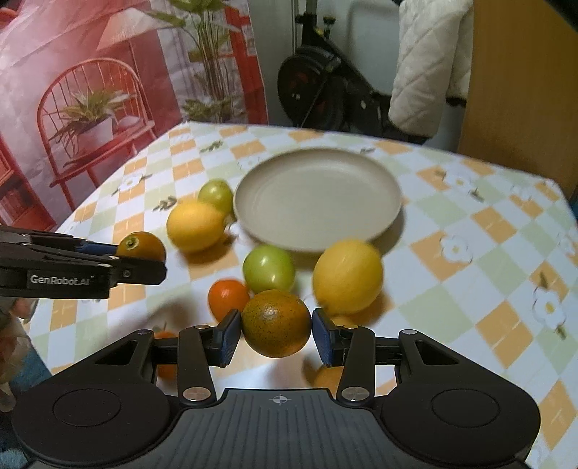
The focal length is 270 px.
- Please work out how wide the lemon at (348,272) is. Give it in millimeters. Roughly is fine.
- 56 mm.
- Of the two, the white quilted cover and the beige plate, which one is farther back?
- The white quilted cover.
